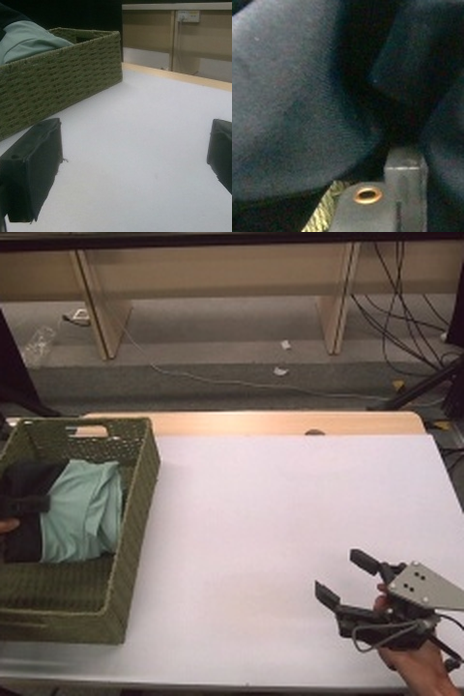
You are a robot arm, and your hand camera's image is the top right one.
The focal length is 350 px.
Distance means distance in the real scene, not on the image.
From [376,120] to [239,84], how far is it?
1.24 inches

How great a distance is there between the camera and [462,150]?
67mm

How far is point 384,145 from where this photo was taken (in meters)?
0.092

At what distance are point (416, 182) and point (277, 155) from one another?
0.032 metres

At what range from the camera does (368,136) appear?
0.089 meters

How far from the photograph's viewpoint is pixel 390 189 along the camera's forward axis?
0.259 ft

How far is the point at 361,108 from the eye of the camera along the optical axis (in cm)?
8.7

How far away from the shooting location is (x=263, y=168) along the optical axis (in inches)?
3.43

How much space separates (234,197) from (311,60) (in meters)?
0.037

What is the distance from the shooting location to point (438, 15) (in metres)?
0.064

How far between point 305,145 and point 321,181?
10mm

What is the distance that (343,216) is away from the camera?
72mm

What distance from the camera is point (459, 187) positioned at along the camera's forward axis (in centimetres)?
6.8

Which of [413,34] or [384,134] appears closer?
[413,34]

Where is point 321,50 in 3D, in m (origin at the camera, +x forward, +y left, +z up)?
(0.078, 0.005, 0.014)

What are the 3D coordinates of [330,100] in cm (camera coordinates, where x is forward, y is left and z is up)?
(8.3, 0.3, 0.3)

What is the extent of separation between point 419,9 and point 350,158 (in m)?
0.041

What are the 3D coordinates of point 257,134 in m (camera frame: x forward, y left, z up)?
(0.084, 0.019, -0.004)
